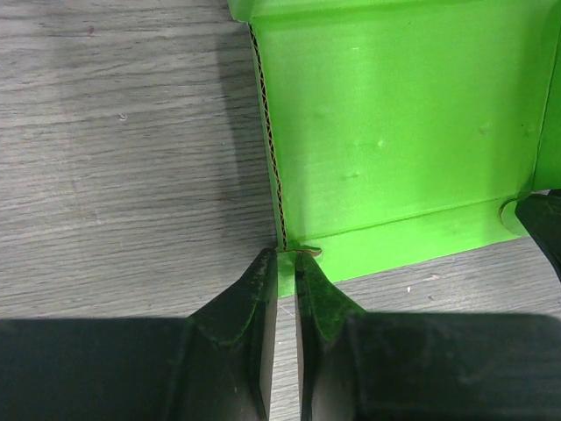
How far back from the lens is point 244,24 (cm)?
11.6 cm
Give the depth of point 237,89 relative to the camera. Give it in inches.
4.9 in
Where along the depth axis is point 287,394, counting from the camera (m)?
0.184 m
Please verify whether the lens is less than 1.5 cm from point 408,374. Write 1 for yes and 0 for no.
0
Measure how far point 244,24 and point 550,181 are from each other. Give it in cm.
13.5 cm
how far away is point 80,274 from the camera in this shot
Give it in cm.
13.7 cm
